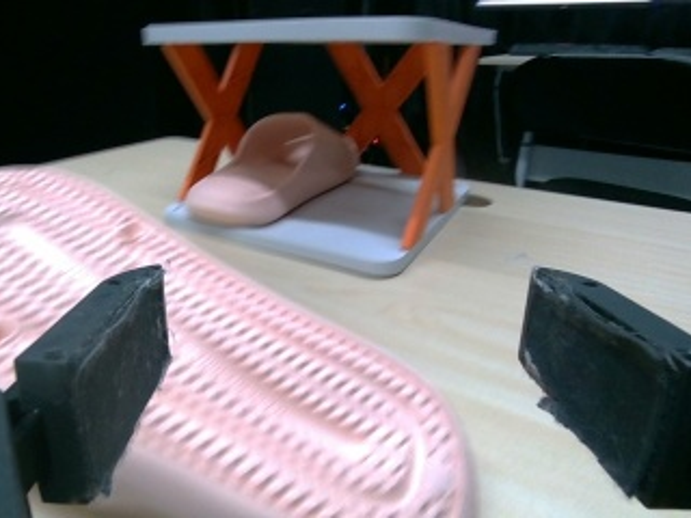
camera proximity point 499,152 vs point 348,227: Point 348,227
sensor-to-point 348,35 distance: 0.300 m
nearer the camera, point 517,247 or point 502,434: Point 502,434
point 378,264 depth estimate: 0.349 m
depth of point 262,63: 1.722 m
